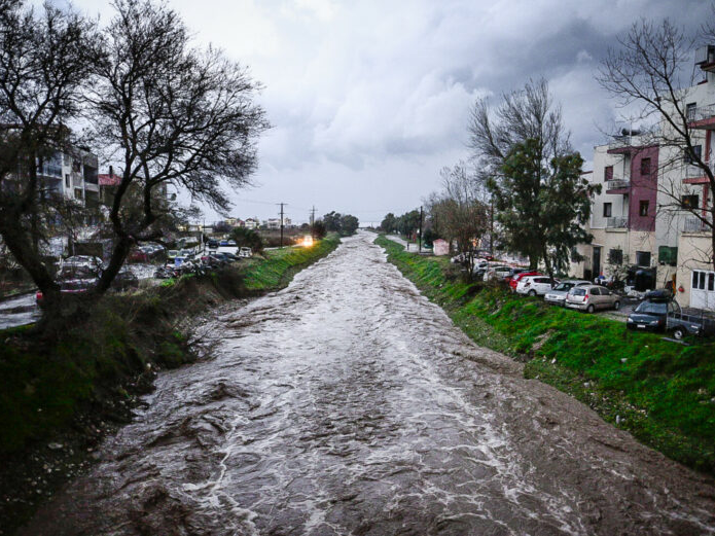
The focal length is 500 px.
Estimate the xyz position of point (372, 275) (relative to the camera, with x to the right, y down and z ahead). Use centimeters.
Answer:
(168, 78, 5428)

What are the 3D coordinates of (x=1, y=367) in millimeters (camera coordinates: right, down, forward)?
(-8592, 2410, 12153)

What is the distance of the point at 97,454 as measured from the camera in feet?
39.2

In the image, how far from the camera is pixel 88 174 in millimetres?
60324

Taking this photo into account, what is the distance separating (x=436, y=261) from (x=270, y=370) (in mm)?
38831

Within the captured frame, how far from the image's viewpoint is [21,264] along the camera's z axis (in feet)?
47.2

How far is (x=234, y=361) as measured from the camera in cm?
1995

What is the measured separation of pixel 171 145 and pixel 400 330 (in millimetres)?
13970

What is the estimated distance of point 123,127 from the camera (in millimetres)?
18419

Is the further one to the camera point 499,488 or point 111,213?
point 111,213

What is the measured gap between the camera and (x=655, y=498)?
1028cm

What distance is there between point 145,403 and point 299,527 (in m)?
7.97

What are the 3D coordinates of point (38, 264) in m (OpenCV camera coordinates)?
(-9.17, -0.09, 14.48)

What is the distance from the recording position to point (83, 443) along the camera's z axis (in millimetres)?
12186

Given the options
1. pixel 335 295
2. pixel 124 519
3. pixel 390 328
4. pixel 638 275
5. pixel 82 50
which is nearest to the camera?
pixel 124 519

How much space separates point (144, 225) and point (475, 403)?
13.7 m

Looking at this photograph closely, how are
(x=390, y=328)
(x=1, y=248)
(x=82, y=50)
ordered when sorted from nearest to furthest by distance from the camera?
(x=1, y=248), (x=82, y=50), (x=390, y=328)

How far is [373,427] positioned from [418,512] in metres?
4.15

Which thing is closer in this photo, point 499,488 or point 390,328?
point 499,488

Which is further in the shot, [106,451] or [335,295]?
[335,295]

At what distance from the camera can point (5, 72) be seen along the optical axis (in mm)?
15074

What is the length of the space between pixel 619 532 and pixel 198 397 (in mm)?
11909

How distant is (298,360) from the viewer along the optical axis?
66.3 feet
